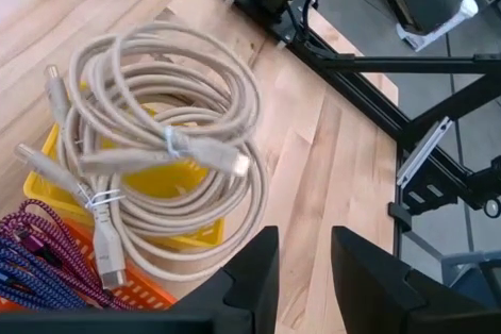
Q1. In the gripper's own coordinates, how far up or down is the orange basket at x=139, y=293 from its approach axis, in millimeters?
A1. 110mm down.

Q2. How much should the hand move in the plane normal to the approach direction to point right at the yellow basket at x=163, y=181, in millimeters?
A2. 127mm left, then 62mm down.

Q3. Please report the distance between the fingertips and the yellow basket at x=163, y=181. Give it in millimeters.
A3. 276mm.

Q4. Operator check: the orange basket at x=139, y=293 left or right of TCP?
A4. Left.

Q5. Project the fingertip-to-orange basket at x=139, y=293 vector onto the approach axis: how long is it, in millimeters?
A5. 119mm.

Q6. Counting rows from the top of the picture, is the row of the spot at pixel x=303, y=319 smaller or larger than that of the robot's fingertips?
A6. Larger.

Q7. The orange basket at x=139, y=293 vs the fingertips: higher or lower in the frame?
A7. Lower.

